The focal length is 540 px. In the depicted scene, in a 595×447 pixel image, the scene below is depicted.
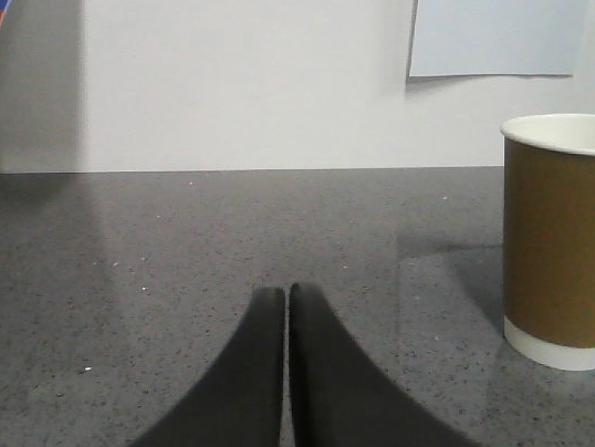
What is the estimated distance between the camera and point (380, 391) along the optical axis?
7.8 centimetres

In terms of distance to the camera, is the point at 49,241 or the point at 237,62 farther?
the point at 237,62

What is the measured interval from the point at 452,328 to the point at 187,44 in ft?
1.478

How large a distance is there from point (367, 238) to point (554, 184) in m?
0.221

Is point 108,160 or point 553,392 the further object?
point 108,160

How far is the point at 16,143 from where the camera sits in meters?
0.664

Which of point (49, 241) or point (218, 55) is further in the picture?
point (218, 55)

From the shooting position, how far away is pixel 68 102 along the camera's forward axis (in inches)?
25.48

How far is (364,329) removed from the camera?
35.6 centimetres

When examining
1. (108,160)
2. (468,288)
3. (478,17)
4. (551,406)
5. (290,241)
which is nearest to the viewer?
(551,406)

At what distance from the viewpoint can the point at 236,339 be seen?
9.2cm

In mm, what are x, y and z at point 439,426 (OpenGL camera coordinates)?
(17, -25, -70)

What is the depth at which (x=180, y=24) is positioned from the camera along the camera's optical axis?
619 mm

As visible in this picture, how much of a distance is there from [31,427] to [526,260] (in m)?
0.276

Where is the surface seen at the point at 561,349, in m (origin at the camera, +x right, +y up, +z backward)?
(0.148, -0.070, -0.317)

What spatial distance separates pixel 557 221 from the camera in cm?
28.9

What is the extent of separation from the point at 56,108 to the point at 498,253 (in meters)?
0.523

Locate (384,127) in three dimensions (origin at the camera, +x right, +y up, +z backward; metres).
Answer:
(0.110, 0.120, -0.679)

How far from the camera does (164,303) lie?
38.5cm

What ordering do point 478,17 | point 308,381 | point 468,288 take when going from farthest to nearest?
point 478,17 → point 468,288 → point 308,381

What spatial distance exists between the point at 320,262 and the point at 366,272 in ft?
0.129

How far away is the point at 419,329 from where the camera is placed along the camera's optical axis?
0.356 meters

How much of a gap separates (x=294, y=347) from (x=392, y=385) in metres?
0.025
